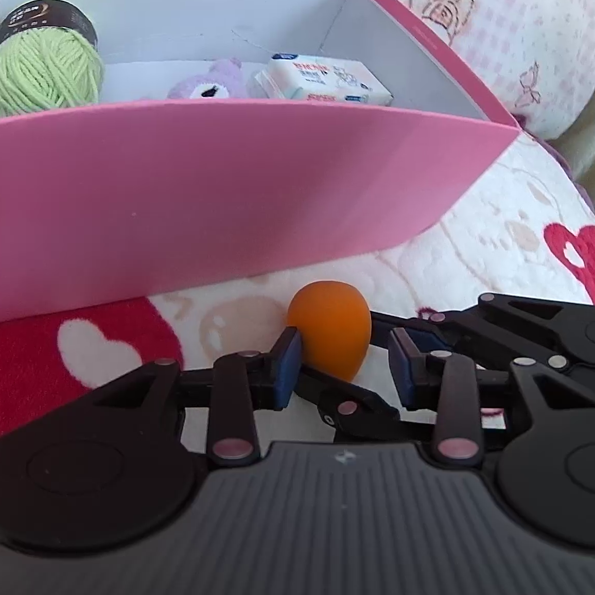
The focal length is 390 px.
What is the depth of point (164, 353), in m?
0.153
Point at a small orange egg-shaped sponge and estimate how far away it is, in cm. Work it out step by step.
Position in the image: (329, 312)
Edge pixels: (313, 366), (345, 283)
Size in the image = √((345 − 313)² + (366 − 283)²) = 89 px
True size ≈ 3.8 cm
Depth = focal length × true size / size in the image = 390 × 3.8 / 89 = 16.7 cm
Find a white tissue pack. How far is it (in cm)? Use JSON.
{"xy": [289, 77], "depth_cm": 21.7}
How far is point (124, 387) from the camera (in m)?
0.076
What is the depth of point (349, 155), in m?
0.140
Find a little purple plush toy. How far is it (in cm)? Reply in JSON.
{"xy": [223, 80], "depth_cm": 21.6}
